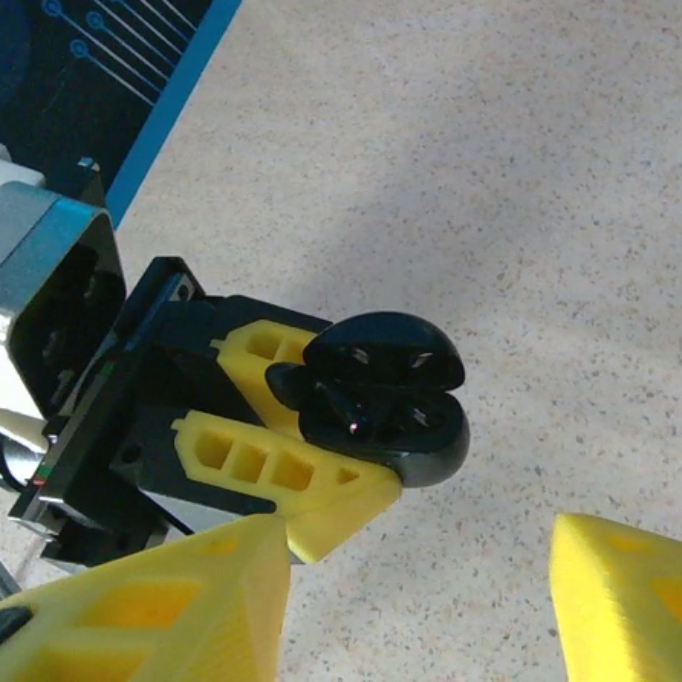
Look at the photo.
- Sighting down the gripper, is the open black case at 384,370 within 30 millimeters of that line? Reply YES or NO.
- YES
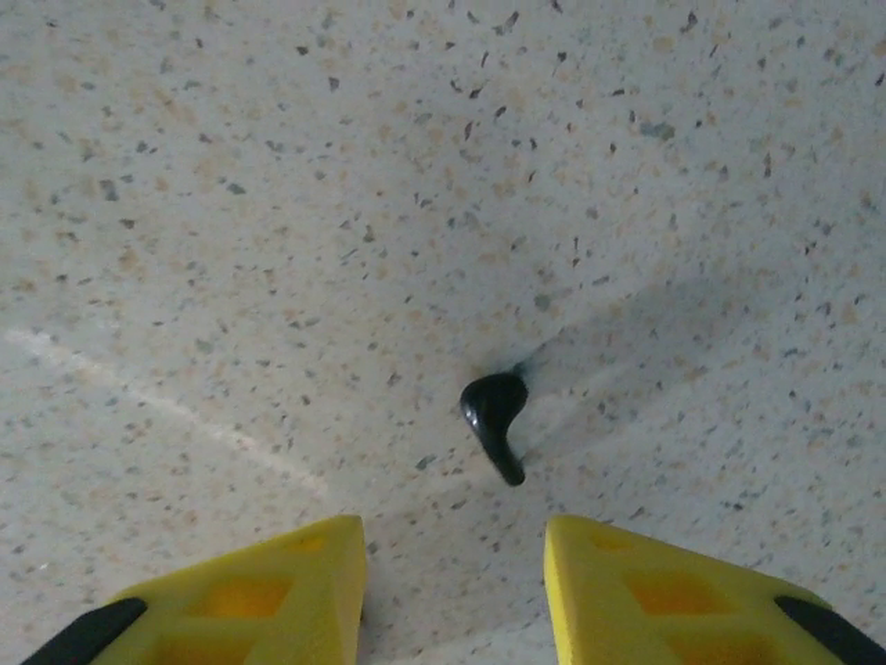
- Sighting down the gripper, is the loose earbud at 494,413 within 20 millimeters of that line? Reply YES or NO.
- YES
